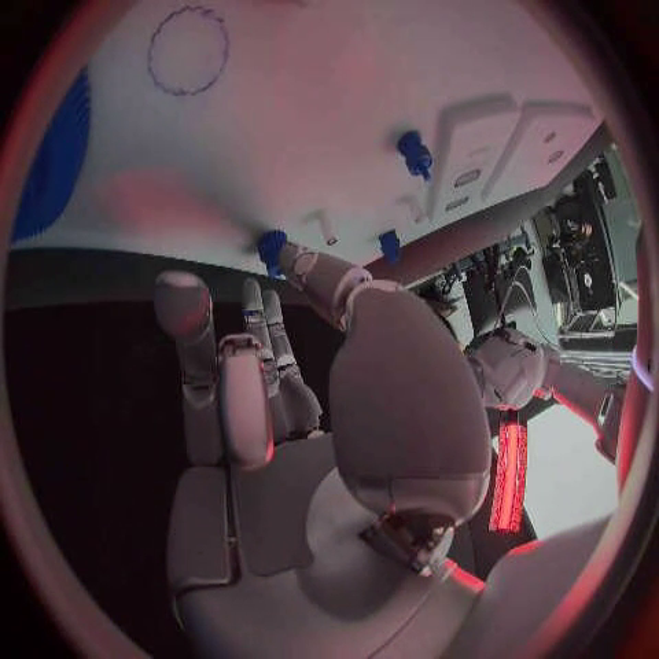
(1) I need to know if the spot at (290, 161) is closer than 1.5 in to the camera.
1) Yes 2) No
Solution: 2
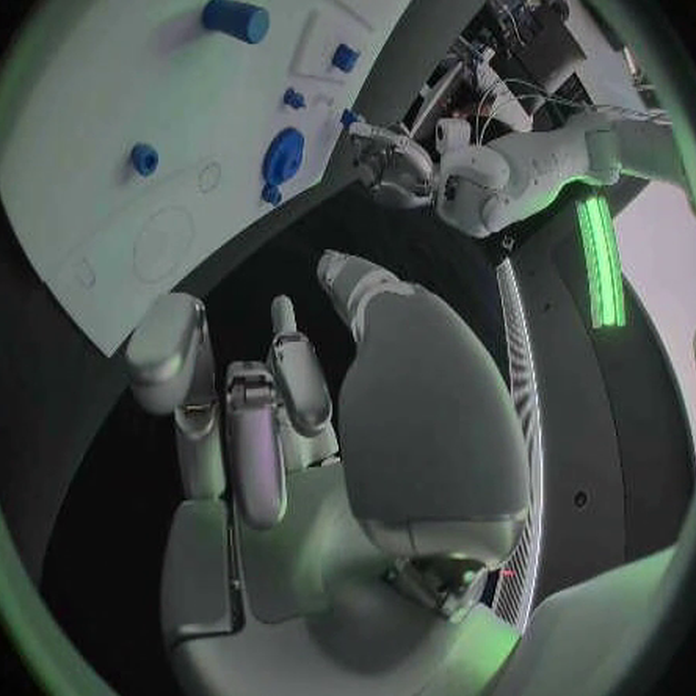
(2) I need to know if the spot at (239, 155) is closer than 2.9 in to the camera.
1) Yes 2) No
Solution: 2
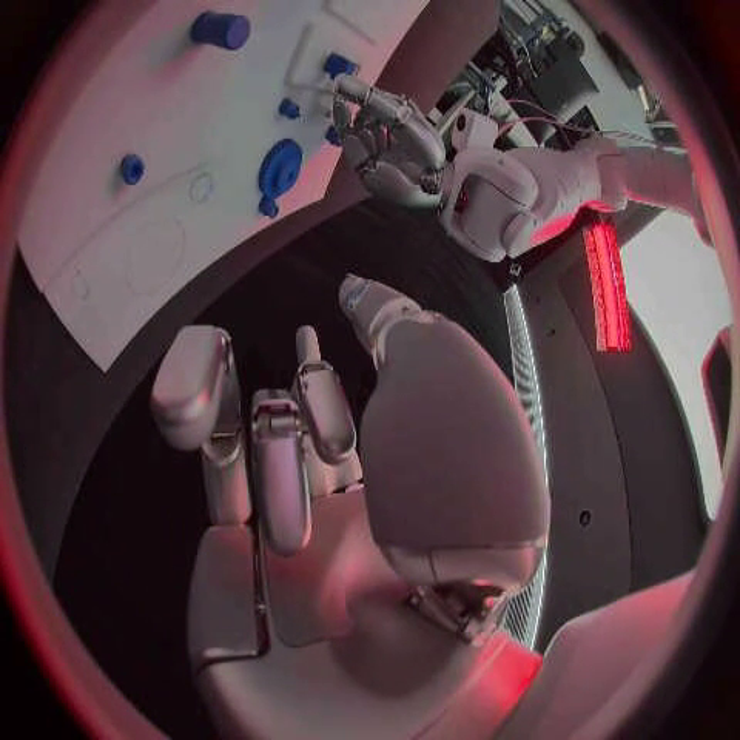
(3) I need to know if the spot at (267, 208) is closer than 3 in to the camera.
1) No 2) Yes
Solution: 1
